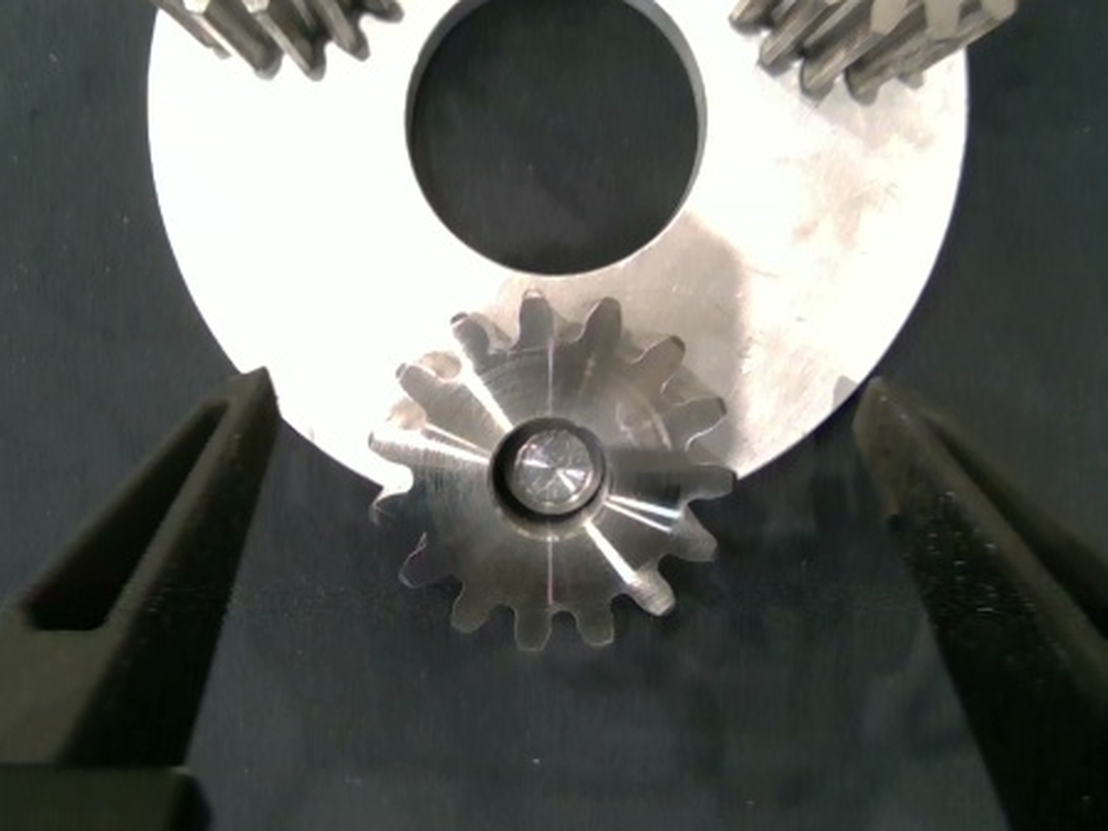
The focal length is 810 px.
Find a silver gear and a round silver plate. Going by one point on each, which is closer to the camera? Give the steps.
Silver gear: pixel (542, 426), depth ~ 10.8 cm
Round silver plate: pixel (780, 275), depth ~ 13.8 cm
Comparison: 10.8 < 13.8
Closer to the camera: silver gear
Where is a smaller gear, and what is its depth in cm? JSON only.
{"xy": [866, 28], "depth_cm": 11.5}
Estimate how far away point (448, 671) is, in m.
0.155
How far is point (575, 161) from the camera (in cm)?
14.1
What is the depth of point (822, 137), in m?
0.135
